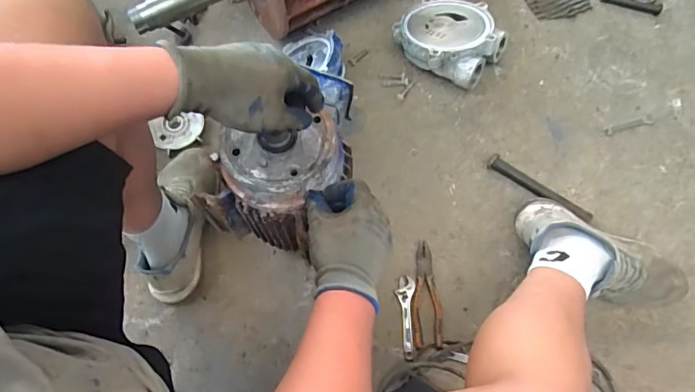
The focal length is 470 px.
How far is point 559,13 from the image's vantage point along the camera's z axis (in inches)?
45.05

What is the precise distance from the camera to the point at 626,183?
0.961m

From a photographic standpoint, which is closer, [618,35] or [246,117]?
[246,117]

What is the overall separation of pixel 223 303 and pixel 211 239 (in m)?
0.127

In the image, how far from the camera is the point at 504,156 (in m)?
0.982

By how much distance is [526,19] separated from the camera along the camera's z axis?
1126 mm

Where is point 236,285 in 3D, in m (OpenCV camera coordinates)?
(-0.206, 0.166, 0.874)

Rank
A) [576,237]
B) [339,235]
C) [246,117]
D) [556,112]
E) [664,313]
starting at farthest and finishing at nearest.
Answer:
[556,112] > [664,313] > [576,237] > [339,235] > [246,117]

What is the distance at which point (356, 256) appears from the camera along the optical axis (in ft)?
1.635

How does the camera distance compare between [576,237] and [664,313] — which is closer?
[576,237]

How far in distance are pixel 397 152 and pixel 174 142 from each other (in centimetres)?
46.5

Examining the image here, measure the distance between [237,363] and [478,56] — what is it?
2.470 ft

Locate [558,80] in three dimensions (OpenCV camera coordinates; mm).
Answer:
(477, -261, 1062)

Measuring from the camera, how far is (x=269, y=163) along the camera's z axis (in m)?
0.569

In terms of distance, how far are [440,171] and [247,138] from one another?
0.500 metres

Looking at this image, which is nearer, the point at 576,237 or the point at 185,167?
the point at 576,237

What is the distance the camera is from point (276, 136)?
552mm

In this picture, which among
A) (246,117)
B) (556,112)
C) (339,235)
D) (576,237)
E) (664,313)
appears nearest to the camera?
(246,117)

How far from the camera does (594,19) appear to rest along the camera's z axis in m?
1.130

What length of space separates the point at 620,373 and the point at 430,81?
0.678 metres

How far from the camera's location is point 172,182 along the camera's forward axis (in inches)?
34.89

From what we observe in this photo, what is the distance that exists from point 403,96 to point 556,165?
35.4cm

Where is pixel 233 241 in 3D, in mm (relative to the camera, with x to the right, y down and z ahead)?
(-219, 87, 909)
